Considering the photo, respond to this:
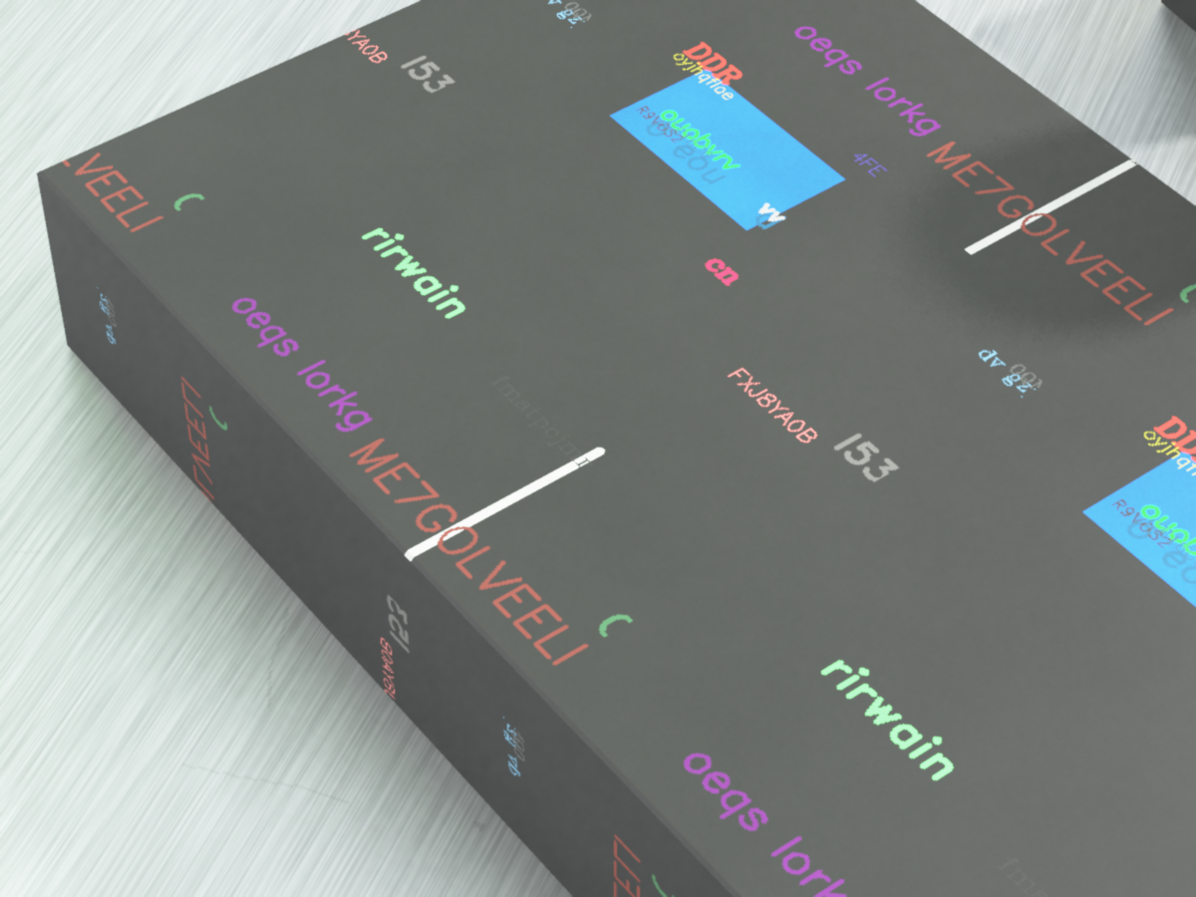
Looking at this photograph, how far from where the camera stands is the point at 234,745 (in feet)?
2.039

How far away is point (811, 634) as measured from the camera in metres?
0.571

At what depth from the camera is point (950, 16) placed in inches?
31.18

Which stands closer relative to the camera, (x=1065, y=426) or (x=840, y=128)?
(x=1065, y=426)

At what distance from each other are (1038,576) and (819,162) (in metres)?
0.128

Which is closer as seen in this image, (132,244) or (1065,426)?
(1065,426)

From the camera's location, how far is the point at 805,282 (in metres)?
0.639

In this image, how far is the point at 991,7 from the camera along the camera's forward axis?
0.795 m

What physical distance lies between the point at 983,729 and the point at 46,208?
0.819ft

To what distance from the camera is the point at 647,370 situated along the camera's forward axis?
2.037ft

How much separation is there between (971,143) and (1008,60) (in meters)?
0.114

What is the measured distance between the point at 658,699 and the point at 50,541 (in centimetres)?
16.8

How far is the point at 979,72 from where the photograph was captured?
2.261ft

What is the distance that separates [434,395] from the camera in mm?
616

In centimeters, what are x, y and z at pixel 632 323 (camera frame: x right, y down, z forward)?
(0.7, -2.6, 63.1)

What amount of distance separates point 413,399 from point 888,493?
3.89 inches

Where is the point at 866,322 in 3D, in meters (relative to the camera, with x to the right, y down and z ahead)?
(0.056, -0.026, 0.631)

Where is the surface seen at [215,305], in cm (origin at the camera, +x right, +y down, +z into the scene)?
(-8.0, -3.0, 63.5)

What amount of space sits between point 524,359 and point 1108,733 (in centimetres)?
14.7

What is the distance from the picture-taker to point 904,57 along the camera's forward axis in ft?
2.274
